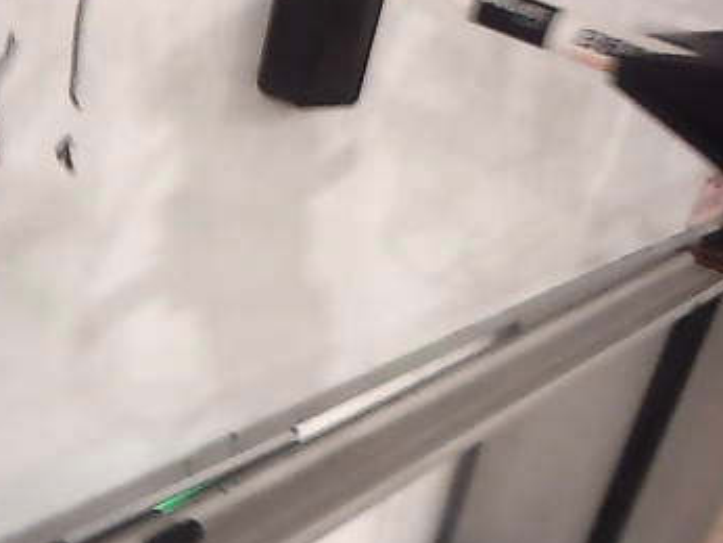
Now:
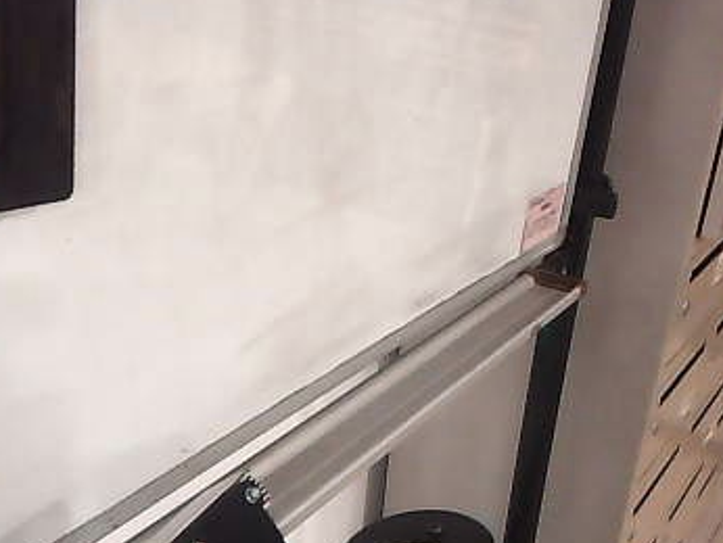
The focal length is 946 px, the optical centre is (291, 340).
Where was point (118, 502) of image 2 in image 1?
[305, 400]
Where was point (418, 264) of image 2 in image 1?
[595, 223]
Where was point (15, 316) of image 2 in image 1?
[273, 210]
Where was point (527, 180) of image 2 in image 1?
hidden
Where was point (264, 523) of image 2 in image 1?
moved
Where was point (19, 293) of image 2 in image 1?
[282, 189]
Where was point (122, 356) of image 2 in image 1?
[342, 264]
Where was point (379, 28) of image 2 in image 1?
out of view
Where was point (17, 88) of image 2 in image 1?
out of view
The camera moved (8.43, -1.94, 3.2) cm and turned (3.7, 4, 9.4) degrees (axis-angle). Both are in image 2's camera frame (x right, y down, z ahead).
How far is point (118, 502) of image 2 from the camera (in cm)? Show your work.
Same point in image 1: (305, 400)
Lens distortion: small
Corrected for the turn = (305, 400) rotated by (-3.7, -4, -9.4) degrees = (254, 464)
Shift in x = 254 - 118 = 136 px
Pixels from centre = 254 - 291 = -37 px
Depth = (focal length · move right - pixels from centre · move ahead) / shift = (946 · 8.43 - (-37) · 3.2) / 136 = (7974.78 - (-118.4)) / 136 = 8093.18 / 136 = 59.5 cm
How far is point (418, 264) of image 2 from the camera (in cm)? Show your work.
Same point in image 1: (595, 223)
Lens distortion: small
Corrected for the turn = (595, 223) rotated by (-3.7, -4, -9.4) degrees = (504, 245)
Shift in x = 504 - 418 = 86 px
Pixels from centre = 504 - 291 = 213 px
Depth = (focal length · move right - pixels from centre · move ahead) / shift = (946 · 8.43 - 213 · 3.2) / 86 = (7974.78 - 681.6) / 86 = 7293.18 / 86 = 84.8 cm
